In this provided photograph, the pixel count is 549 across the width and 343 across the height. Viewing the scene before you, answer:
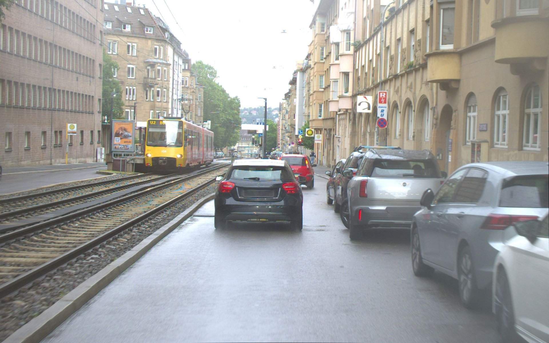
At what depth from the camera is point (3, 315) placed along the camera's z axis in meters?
9.08

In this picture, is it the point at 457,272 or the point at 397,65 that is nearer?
the point at 457,272

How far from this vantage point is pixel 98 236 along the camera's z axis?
18.0 meters

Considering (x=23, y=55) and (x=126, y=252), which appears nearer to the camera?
(x=126, y=252)

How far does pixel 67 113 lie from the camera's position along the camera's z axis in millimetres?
77583

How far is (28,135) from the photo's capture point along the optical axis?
215 feet

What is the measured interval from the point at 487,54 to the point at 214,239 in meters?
14.9

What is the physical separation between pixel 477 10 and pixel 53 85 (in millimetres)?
47503

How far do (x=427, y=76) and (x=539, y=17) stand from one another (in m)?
19.5

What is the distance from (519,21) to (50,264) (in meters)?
14.1

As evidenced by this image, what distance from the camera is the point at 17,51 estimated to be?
61998mm

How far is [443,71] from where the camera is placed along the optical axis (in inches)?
1330

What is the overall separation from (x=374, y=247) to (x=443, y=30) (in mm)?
18521

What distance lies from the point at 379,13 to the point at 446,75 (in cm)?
2992

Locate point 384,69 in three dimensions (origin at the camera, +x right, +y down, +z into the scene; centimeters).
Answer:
(670, -586, 5873)

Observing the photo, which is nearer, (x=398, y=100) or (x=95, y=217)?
(x=95, y=217)

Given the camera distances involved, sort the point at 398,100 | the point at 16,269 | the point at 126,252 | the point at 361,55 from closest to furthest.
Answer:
the point at 16,269
the point at 126,252
the point at 398,100
the point at 361,55

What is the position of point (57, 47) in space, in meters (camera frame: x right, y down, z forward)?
(-16.40, -9.13, 74.66)

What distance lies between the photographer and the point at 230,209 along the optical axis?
18.6 meters

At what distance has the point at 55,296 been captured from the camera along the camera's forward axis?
10.3m

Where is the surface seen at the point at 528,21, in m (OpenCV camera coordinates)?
(6.02, -3.44, 23.04)

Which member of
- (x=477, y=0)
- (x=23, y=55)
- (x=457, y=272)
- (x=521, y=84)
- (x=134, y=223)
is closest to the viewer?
(x=457, y=272)

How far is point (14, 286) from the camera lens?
11423 mm
